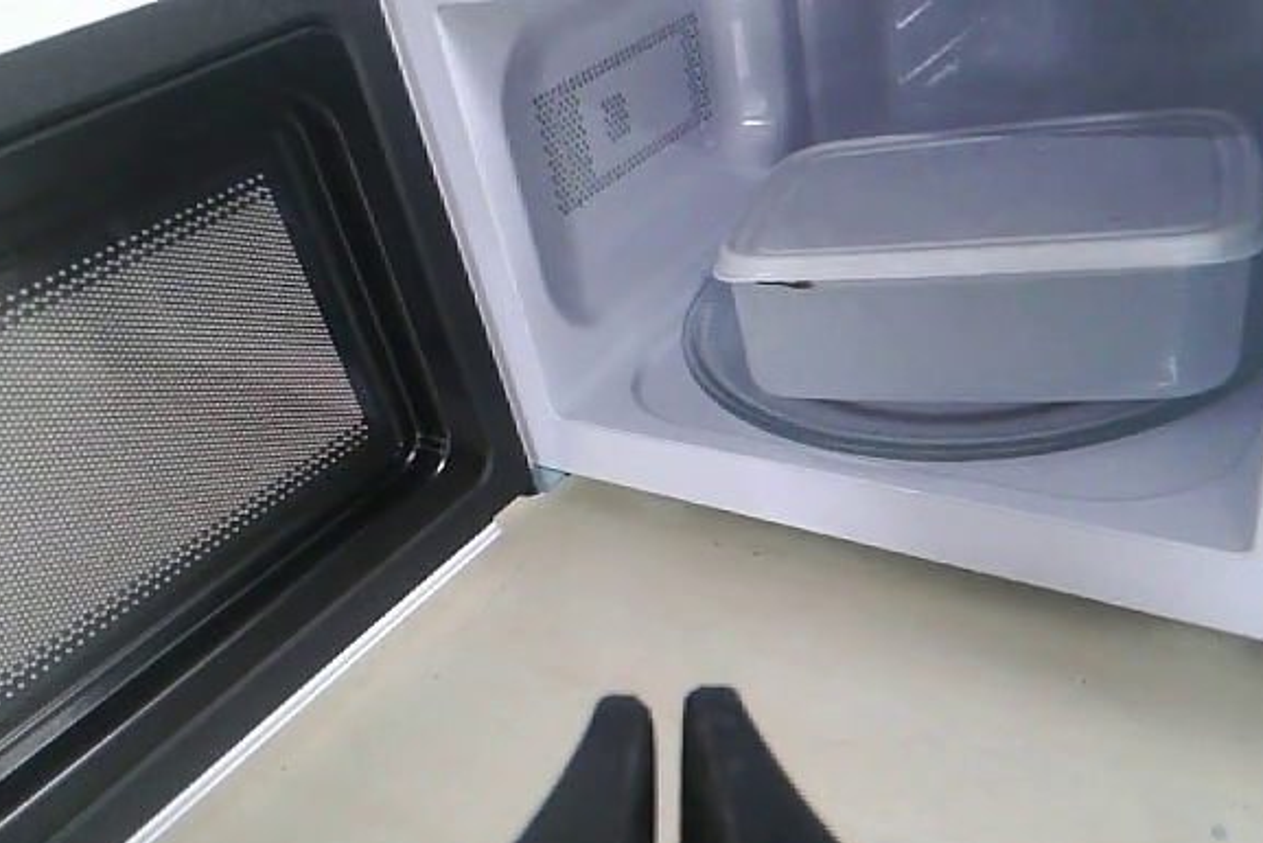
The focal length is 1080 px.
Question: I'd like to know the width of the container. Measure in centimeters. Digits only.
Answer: 17.3

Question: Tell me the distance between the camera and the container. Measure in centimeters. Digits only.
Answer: 35.5

